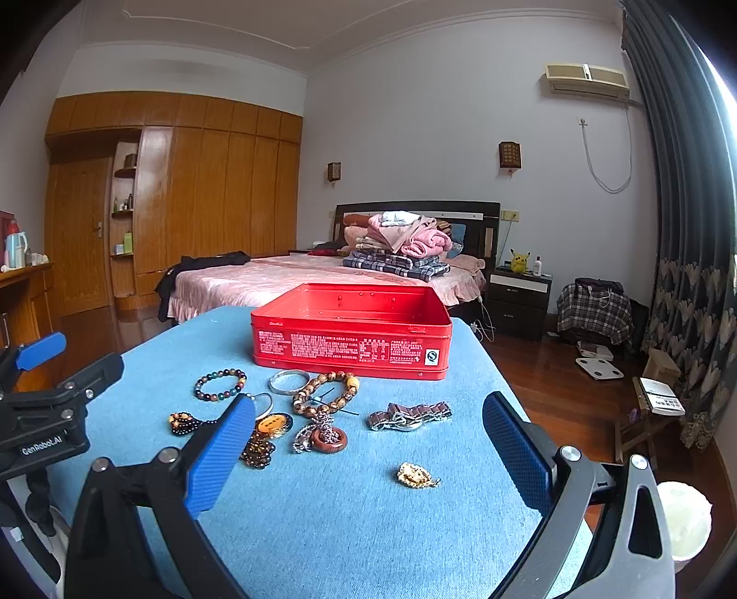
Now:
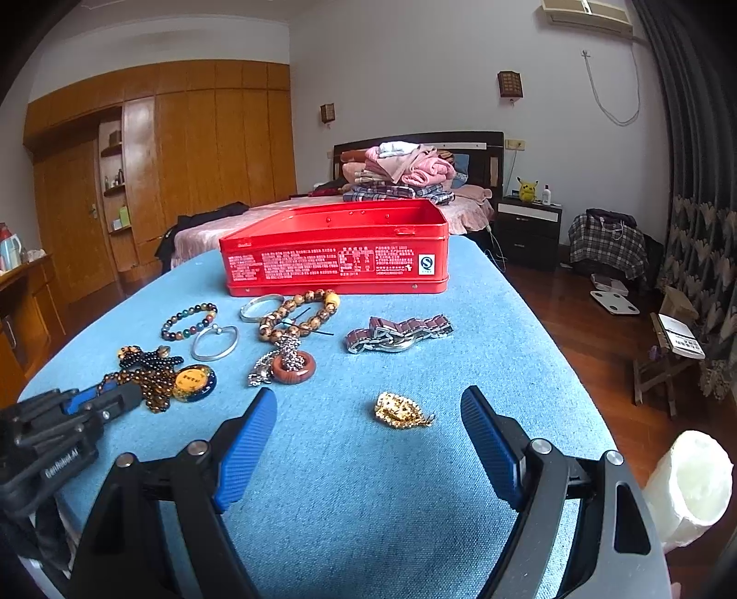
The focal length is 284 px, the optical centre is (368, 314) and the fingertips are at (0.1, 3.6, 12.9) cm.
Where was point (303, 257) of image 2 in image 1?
[328, 343]
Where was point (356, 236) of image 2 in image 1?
[376, 330]
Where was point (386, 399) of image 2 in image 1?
[405, 467]
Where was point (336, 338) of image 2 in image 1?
[359, 417]
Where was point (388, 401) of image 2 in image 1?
[407, 468]
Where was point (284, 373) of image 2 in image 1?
[324, 445]
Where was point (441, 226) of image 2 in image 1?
[447, 327]
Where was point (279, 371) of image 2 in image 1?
[320, 443]
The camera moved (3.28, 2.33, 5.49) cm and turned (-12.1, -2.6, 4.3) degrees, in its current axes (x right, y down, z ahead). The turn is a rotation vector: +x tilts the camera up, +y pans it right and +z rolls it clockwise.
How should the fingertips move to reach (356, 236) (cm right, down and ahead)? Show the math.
Same point in image 1: (376, 330)
Lens distortion: too large to triangulate
Depth by eye: about 25.5 cm
Right of the camera: about -1.2 cm
Down from the camera: about -7.2 cm
Offset = (right, down, depth) - fingertips = (-1.2, -7.2, 25.5) - (0.1, 3.6, 12.9) = (-1.3, -10.8, 12.6) cm
Between the fingers? no
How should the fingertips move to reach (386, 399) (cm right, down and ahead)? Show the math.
Same point in image 1: (405, 467)
Lens distortion: too large to triangulate
Depth by eye: about 14.3 cm
Right of the camera = (x - centre x) * depth / focal length = (386 - 368) * 14.3 / 284 = 0.9 cm
Down from the camera = (y - centre y) * depth / focal length = (399 - 314) * 14.3 / 284 = 4.3 cm
Offset = (right, down, depth) - fingertips = (0.9, 4.3, 14.3) - (0.1, 3.6, 12.9) = (0.8, 0.7, 1.4) cm
Between the fingers? maybe
